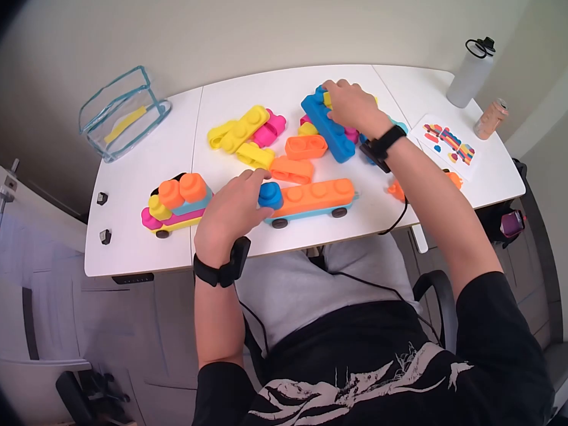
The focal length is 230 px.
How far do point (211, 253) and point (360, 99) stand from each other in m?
0.32

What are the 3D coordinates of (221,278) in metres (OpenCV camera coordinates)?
(-0.087, 0.090, 0.307)

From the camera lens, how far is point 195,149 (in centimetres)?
57.9

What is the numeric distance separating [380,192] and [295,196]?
0.20 metres

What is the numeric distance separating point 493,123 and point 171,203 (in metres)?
0.87

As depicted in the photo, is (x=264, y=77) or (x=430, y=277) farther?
(x=264, y=77)

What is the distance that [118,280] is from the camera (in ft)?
1.65

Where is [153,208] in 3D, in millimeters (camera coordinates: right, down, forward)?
(-256, -8, 406)

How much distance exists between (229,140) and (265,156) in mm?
96

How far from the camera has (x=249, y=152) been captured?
512 millimetres

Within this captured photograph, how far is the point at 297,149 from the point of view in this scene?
484 mm

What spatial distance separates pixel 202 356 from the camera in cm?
32.8

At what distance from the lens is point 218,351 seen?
1.059ft

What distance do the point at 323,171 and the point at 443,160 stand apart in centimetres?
34.0

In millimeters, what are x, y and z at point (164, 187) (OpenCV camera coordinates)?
(-216, -44, 379)

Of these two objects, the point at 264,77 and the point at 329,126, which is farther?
the point at 264,77

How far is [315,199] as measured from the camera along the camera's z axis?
42.4cm

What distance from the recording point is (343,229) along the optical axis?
459mm

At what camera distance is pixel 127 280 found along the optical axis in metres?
0.50

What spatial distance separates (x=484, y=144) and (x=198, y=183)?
2.670 feet
